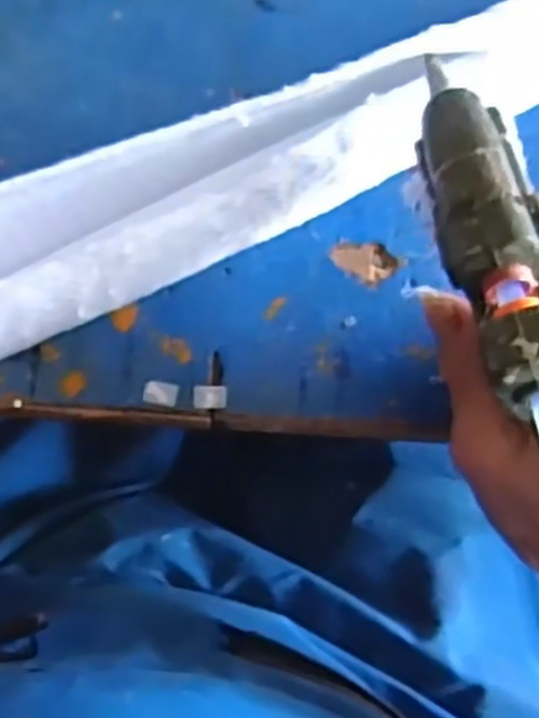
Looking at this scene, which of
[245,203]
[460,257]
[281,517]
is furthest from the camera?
[281,517]

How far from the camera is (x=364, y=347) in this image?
1.087 ft

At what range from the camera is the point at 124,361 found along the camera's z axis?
0.315 metres

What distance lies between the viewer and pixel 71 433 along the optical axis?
420 mm

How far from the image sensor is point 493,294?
10.31 inches

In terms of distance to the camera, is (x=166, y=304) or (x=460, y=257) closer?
(x=460, y=257)

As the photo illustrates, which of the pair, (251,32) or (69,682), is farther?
(251,32)

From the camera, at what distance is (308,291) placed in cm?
32.9

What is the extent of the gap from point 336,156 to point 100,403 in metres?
0.124

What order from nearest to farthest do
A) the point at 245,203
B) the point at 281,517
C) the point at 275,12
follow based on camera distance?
1. the point at 245,203
2. the point at 275,12
3. the point at 281,517

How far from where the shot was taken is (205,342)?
320mm

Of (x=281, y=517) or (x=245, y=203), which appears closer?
(x=245, y=203)

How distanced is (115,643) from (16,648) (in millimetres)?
39

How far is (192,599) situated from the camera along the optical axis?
0.345 metres

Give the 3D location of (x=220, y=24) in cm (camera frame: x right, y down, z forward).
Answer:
(-2.0, -12.6, 33.5)

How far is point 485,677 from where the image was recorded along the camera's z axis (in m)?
0.366

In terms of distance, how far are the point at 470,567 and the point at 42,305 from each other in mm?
227

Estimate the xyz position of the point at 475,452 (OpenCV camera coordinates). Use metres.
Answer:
(0.066, 0.032, 0.287)

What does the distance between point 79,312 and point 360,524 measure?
0.553 ft

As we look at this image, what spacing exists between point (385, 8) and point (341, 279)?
10.5cm

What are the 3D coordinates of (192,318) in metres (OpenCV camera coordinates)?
(-0.030, -0.015, 0.320)

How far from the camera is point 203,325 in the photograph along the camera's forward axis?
321 millimetres

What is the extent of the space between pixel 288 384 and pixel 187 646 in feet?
0.359
